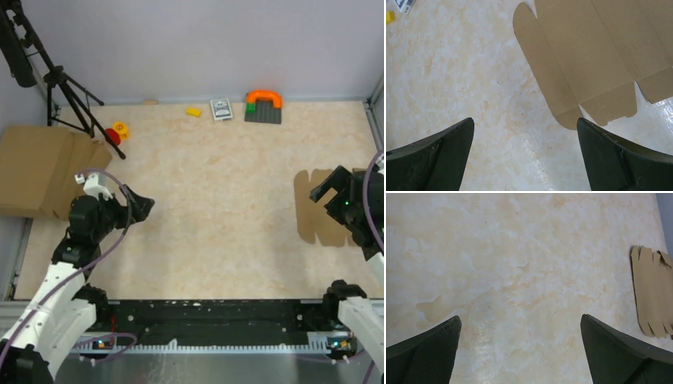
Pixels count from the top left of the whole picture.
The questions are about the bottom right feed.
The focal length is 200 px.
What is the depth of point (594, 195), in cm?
47.7
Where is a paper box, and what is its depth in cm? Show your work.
Pixel: (658, 293)
Endpoints: (647, 247), (670, 335)
Apparent size = sqrt((670 - 647)**2 + (335 - 247)**2) = 91 px
Actual size ~ 26.8 cm
Depth = focal length * actual size / apparent size = 200 * 26.8 / 91 = 58.9 cm
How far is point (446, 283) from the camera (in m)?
0.24
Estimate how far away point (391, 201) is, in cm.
22.3
